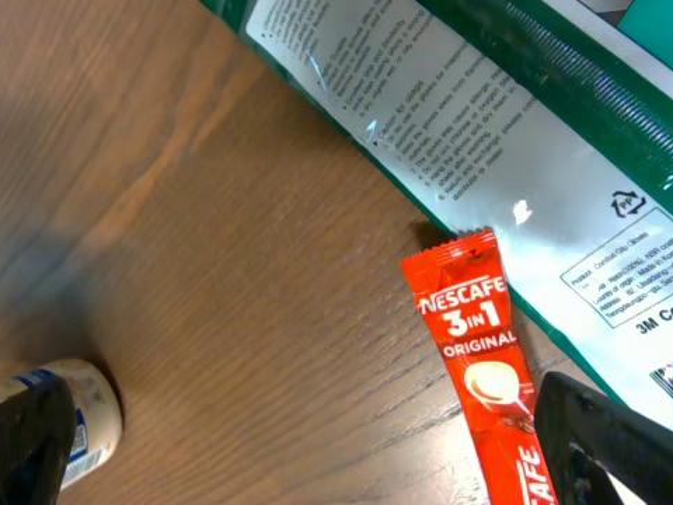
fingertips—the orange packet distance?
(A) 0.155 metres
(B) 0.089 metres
B
